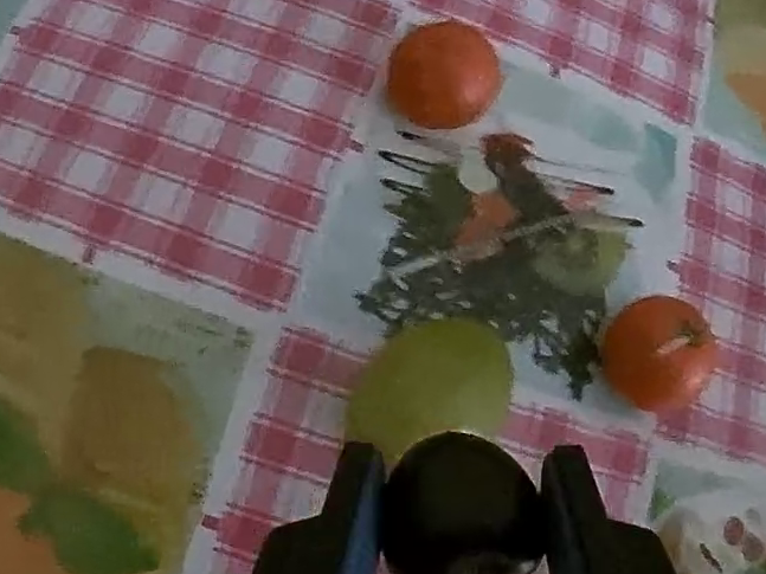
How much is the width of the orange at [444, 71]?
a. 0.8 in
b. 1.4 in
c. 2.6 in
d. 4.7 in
b
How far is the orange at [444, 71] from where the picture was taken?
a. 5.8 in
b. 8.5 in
b
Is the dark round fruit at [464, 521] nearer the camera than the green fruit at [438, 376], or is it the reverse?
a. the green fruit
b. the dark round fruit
b
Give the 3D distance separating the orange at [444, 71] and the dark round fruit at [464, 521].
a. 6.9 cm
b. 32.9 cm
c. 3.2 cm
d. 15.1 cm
d
